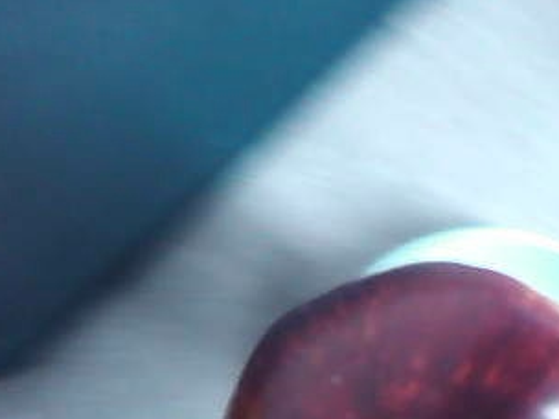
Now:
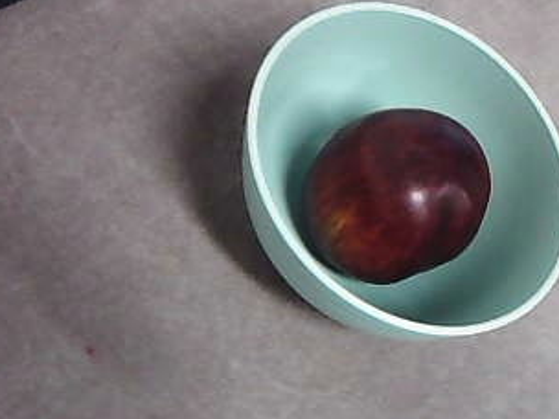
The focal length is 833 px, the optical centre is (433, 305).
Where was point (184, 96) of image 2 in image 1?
hidden
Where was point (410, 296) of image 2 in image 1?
out of view
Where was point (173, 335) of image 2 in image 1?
out of view
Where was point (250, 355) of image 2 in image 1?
out of view
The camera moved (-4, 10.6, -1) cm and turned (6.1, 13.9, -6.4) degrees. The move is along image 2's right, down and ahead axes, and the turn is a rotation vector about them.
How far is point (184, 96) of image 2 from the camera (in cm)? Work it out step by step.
Same point in image 1: hidden, so can't triangulate
Depth by eye ≈ 30.5 cm
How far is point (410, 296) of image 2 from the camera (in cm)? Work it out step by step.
Same point in image 1: out of view, so can't triangulate
Depth by eye ≈ 31.1 cm
